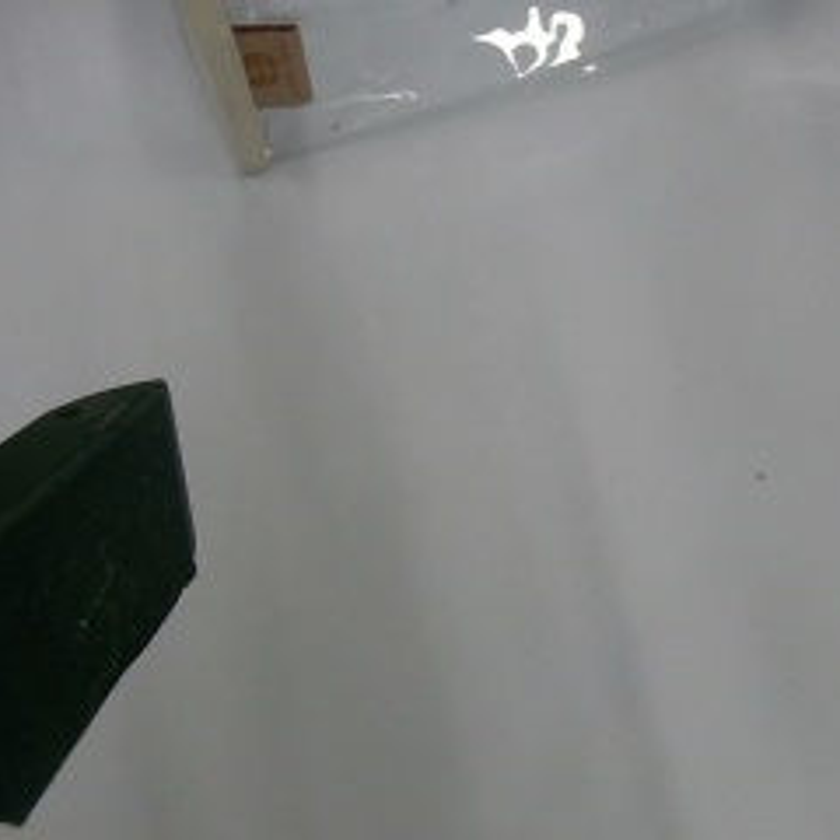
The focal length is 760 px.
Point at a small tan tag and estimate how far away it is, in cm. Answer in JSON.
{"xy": [267, 61], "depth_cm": 21.1}
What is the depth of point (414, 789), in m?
0.228
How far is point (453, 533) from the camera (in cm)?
23.8
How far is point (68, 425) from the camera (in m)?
0.075
